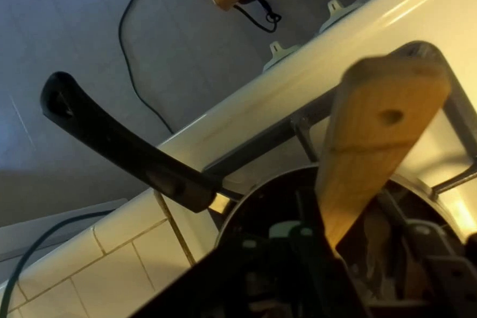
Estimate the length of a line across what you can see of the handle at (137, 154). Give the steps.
Physical span: about 15.3 cm
Opposite edges: (44, 85), (207, 207)
Span in the image = sqrt((207 - 44)^2 + (207 - 85)^2) = 204 px
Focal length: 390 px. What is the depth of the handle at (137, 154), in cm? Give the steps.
Depth = focal length * physical span / span in the image = 390 * 15.3 / 204 = 29.2 cm
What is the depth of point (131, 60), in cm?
164.1
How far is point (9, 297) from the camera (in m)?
0.520
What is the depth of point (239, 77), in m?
1.451
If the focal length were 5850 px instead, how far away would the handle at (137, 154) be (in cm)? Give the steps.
Depth = focal length * physical span / span in the image = 5850 * 15.3 / 204 = 438.8 cm
